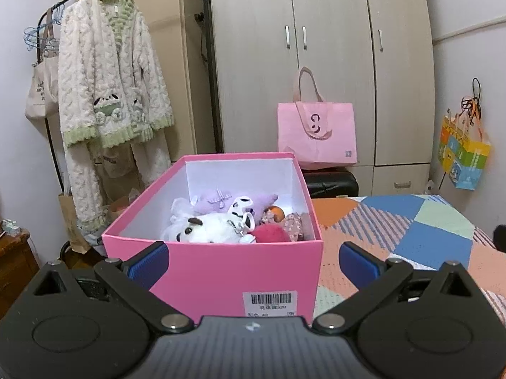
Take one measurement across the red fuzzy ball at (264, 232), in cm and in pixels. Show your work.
True size ≈ 4.2 cm
Edges: (251, 233), (286, 232)
Size in pixels = √((286 − 251)² + (233 − 232)²) = 35 px
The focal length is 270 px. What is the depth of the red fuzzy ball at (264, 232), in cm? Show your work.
Depth = focal length × true size / size in pixels = 270 × 4.2 / 35 = 32.4 cm
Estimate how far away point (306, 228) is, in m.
0.30
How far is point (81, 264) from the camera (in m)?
1.26
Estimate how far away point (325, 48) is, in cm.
101.7
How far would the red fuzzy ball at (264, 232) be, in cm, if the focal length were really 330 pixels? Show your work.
Depth = focal length × true size / size in pixels = 330 × 4.2 / 35 = 39.6 cm
